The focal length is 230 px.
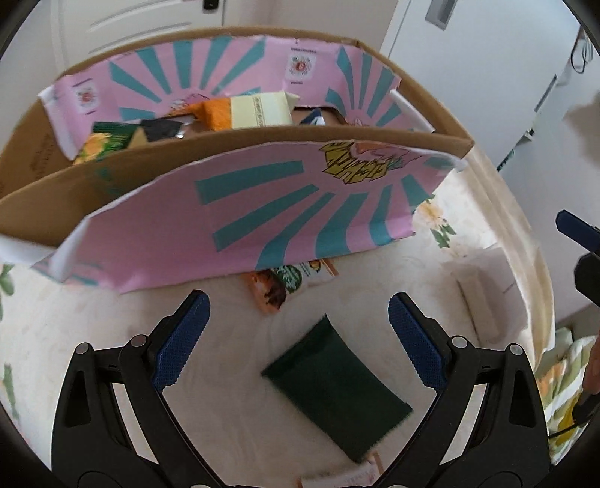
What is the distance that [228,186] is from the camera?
7.7 cm

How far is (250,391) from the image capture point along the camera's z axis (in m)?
0.105

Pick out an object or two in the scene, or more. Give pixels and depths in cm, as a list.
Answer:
- dark green snack packet (336, 390): 10.9 cm
- cardboard box (240, 142): 6.4 cm

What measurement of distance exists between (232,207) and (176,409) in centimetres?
12.2

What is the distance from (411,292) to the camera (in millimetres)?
157

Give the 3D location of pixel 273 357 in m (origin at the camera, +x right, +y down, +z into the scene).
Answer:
(-0.016, 0.074, 0.119)

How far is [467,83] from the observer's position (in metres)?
0.279

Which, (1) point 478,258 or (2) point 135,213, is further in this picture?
(1) point 478,258

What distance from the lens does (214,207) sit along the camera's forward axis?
0.280ft

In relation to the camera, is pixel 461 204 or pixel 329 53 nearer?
pixel 329 53

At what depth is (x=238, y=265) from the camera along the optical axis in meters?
0.136

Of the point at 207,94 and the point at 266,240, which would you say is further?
the point at 207,94

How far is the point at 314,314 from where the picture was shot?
13.7 centimetres

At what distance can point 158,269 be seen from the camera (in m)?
0.116

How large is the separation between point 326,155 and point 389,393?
142 millimetres

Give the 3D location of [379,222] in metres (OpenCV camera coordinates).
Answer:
(0.057, -0.005, 0.158)

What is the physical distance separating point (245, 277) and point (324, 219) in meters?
0.061

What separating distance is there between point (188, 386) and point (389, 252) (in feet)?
0.558
